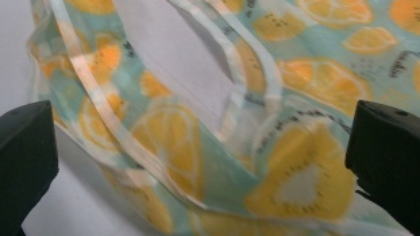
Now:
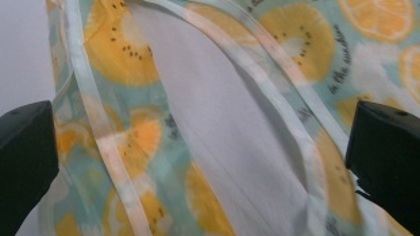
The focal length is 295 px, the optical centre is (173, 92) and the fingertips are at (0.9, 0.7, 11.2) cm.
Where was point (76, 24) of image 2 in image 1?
out of view
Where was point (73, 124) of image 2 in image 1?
[53, 57]
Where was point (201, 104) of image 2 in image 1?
[152, 36]
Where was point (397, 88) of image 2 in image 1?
[291, 6]
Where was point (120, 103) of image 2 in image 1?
[87, 27]
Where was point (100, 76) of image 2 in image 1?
[70, 6]
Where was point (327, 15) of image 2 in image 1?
out of view
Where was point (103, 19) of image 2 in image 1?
out of view
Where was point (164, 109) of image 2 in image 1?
[122, 36]
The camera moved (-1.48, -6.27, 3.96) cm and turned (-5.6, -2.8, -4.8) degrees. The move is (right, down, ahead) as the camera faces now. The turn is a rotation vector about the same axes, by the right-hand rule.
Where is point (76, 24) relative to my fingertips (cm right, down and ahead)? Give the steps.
Match in image 1: out of view, so can't triangulate
Estimated depth ≈ 12.6 cm
Right of the camera = (x - centre x) * depth / focal length = (76 - 173) * 12.6 / 295 = -4.1 cm
Down from the camera = (y - centre y) * depth / focal length = (24 - 92) * 12.6 / 295 = -2.9 cm
Offset = (right, down, depth) - fingertips = (-4.1, -2.9, 12.6) - (0.9, 0.7, 11.2) = (-5.0, -3.6, 1.4) cm
Between the fingers? no
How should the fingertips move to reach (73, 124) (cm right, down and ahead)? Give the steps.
Match in image 1: (53, 57)
Lens distortion: small
Without the rotation = (53, 57) rotated by (5.6, 2.8, 4.8) degrees = (72, 19)
Shift in y = 19 - 124 = -105 px
Pixels from centre = 19 - 92 = -73 px
Depth = (focal length * move down - pixels from centre * move ahead) / shift = (295 * (-6.27) - (-73) * 3.96) / (-105) = (-1849.65 - (-289.08)) / (-105) = -1560.57 / (-105) = 14.9 cm
Right of the camera = (x - centre x) * depth / focal length = (73 - 173) * 14.9 / 295 = -5.1 cm
Down from the camera = (y - centre y) * depth / focal length = (124 - 92) * 14.9 / 295 = 1.6 cm
Offset = (right, down, depth) - fingertips = (-5.1, 1.6, 14.9) - (0.9, 0.7, 11.2) = (-6.0, 0.9, 3.7) cm
Between the fingers? no
